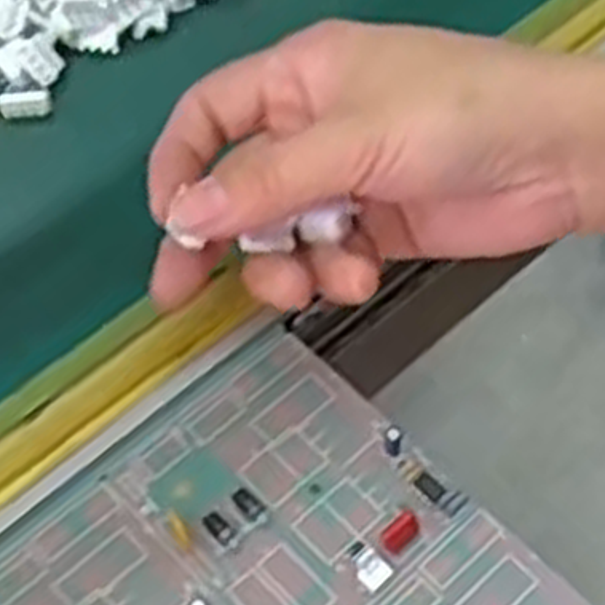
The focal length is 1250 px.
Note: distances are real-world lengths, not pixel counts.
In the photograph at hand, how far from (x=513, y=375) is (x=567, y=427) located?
3.0 cm

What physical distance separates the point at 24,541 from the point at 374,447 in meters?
0.104

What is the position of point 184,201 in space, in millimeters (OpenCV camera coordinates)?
(-31, -27, 344)

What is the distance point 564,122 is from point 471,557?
0.414 ft

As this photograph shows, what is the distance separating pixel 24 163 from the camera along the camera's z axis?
0.430 meters

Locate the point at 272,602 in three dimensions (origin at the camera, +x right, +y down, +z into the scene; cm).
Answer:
(-0.8, 8.4, 35.2)

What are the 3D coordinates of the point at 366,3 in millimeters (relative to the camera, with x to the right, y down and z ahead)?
(24, -112, 473)

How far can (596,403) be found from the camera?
49.1cm

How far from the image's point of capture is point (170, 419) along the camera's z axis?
1.268ft

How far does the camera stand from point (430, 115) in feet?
1.076

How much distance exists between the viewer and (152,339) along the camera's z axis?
1.273 feet

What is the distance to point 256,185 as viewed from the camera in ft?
1.116

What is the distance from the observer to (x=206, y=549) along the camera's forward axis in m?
0.360

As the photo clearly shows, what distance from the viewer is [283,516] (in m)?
0.365

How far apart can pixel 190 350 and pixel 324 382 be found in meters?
0.042

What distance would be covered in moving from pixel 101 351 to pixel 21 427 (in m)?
0.032

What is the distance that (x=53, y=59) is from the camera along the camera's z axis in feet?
1.456
